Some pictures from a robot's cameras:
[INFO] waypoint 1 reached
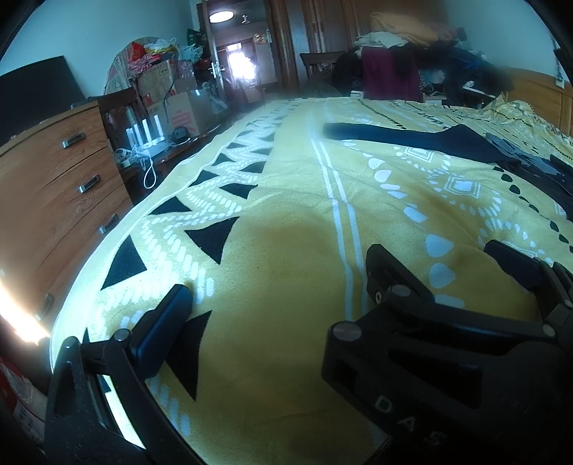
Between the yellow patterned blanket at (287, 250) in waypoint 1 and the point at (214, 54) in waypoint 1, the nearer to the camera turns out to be the yellow patterned blanket at (287, 250) in waypoint 1.
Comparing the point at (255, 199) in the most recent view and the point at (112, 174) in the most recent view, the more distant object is the point at (112, 174) in the most recent view.
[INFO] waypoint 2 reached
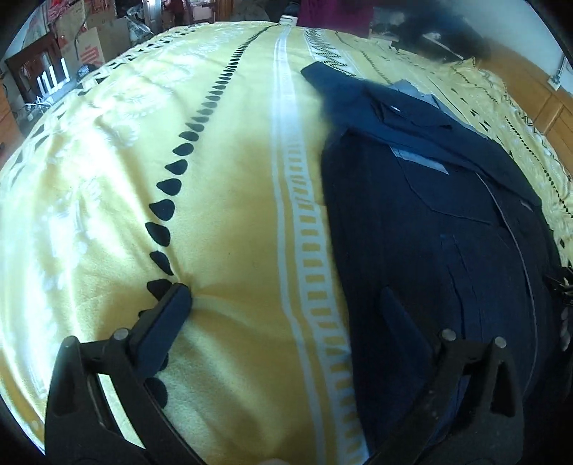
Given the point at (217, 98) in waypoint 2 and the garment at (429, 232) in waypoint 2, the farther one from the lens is the point at (217, 98) in waypoint 2.
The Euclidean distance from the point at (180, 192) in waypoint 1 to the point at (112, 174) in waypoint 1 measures 76.4 cm.
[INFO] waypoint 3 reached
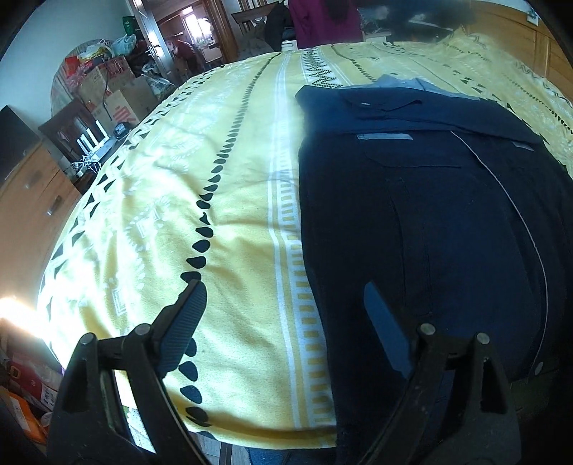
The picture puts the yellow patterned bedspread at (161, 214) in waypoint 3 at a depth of 22.7 cm.
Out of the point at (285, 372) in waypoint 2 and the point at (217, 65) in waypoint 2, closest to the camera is the point at (285, 372) in waypoint 2.
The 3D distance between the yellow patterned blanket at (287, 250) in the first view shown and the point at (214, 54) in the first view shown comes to 227.6 cm.
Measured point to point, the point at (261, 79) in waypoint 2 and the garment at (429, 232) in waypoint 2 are 26.1 cm apart.
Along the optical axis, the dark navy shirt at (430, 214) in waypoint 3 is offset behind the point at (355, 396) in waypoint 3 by 6.2 cm.
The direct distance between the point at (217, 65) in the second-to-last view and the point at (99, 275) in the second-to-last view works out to 33.8 cm.
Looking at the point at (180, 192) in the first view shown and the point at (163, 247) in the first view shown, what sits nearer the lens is the point at (163, 247) in the first view shown.
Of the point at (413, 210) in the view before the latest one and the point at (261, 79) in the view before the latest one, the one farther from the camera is the point at (261, 79) in the view before the latest one.
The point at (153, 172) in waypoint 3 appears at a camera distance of 30.8 cm.
